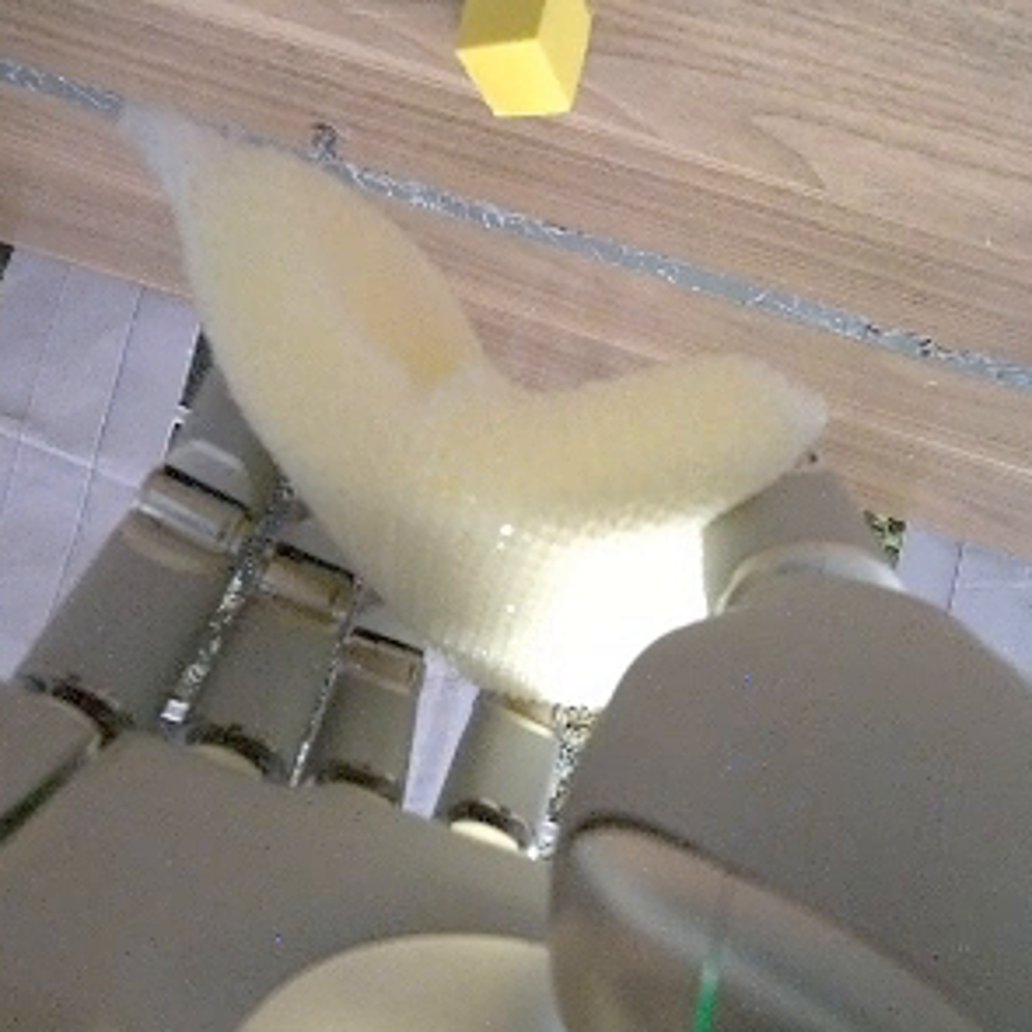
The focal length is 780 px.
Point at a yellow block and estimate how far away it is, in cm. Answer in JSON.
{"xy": [526, 19], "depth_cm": 19.3}
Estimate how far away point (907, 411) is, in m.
0.395
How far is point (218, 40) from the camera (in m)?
0.270
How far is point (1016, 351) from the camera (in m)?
0.312
